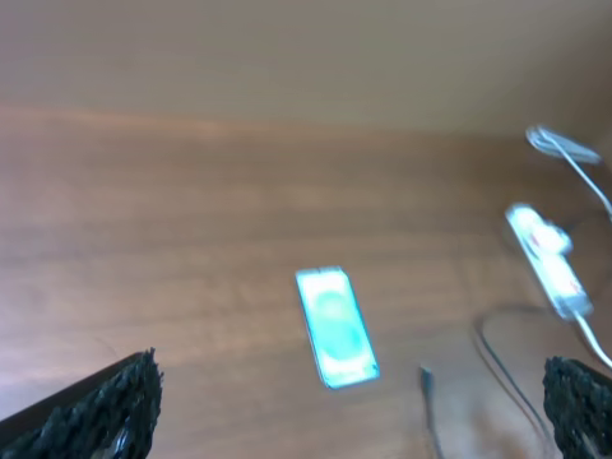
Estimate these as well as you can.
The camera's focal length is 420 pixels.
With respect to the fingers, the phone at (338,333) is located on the left.
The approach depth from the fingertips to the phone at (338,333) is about 33.3 cm.
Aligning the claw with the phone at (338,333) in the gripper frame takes 2.7 cm left and 26.7 cm down.
